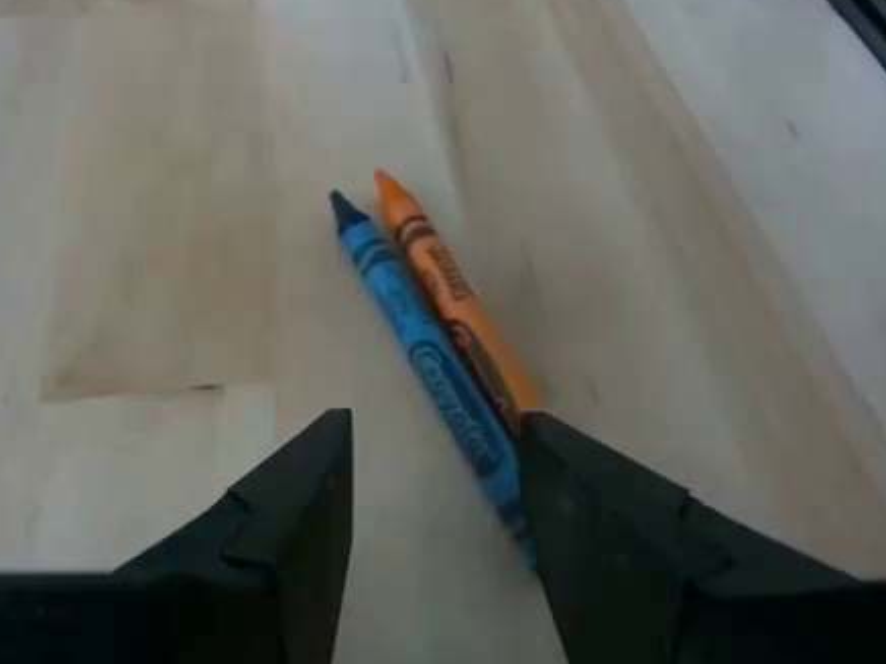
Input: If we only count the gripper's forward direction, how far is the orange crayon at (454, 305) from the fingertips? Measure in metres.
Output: 0.03 metres
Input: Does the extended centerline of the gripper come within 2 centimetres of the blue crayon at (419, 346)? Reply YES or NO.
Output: YES
